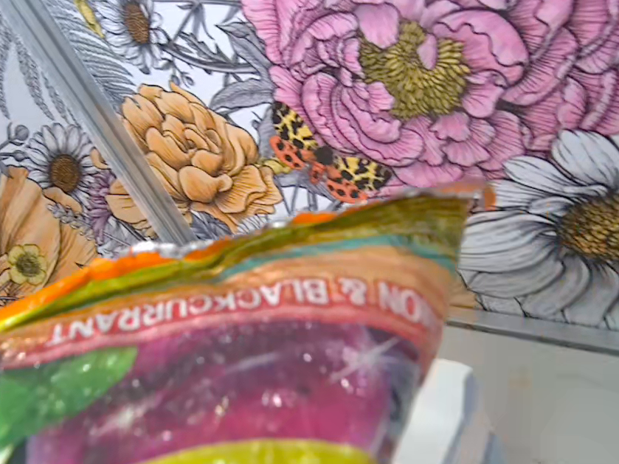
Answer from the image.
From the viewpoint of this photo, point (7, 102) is 63.1 cm away.
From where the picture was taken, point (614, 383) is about 53.7 cm away.
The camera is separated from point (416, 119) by 52.0 cm.
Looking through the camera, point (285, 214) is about 72.1 cm away.
